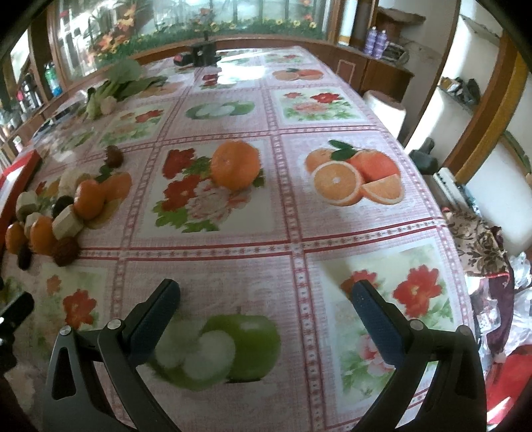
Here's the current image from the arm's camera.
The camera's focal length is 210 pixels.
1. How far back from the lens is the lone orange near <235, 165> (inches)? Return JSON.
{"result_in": 5.1}
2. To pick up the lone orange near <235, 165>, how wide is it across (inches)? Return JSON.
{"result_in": 1.4}
